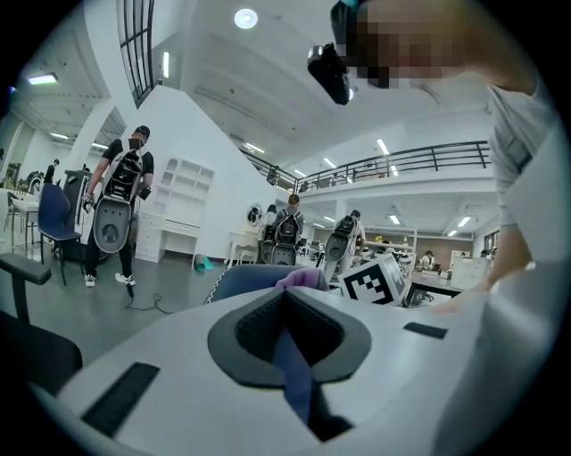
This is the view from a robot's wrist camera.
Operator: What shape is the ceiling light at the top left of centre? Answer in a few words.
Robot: Round
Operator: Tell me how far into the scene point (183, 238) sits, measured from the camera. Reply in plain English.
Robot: Relative to the camera, point (183, 238) sits at a depth of 2.22 m.
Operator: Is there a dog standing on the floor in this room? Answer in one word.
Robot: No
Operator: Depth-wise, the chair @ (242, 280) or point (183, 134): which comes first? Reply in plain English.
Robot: Of the chair @ (242, 280) and point (183, 134), the camera is closer to the chair @ (242, 280).
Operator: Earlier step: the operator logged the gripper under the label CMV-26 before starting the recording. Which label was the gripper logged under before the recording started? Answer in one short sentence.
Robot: The gripper was logged under the label CMV-26.
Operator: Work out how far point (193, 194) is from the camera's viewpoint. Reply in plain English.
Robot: The estimated depth of point (193, 194) from the camera is 2.18 m.
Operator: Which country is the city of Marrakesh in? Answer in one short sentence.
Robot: Marrakesh is in Morocco.
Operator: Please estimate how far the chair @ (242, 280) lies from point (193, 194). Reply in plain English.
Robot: Point (193, 194) lies at a distance from the chair @ (242, 280) of about 2.62 m.
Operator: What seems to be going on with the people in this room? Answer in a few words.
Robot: Working while wearing backpack-like gear
